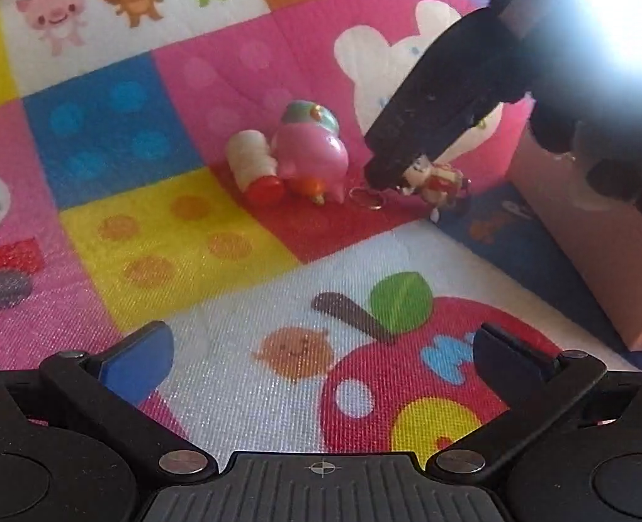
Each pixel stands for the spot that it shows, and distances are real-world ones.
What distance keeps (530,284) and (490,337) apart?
14.9cm

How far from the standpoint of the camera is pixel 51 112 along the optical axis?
0.256 meters

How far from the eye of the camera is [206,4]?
30.6cm

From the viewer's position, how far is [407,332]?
0.684 feet

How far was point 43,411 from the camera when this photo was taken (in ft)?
0.278

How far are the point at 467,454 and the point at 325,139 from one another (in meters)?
0.236

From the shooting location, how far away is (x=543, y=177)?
12.31 inches

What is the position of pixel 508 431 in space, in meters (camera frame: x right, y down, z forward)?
(0.030, 0.028, 0.070)

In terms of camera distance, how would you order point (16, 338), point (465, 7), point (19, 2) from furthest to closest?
1. point (465, 7)
2. point (19, 2)
3. point (16, 338)

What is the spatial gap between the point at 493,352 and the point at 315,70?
0.264 meters

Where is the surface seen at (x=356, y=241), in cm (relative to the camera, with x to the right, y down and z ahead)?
(2.0, -1.1, 26.0)

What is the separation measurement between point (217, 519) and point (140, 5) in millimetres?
341

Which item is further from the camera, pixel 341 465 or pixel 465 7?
pixel 465 7

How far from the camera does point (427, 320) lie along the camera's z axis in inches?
8.55

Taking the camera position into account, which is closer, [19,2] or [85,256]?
[85,256]

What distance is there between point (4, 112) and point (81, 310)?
0.165m

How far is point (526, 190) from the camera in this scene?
33.7 cm

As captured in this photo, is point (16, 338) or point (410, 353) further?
point (410, 353)

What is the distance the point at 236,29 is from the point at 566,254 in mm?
281

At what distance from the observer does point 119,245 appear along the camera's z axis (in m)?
0.218

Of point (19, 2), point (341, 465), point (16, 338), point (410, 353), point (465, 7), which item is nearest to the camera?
point (341, 465)

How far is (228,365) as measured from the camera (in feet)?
0.578

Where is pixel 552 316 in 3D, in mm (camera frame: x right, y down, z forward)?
(125, 33, 235)
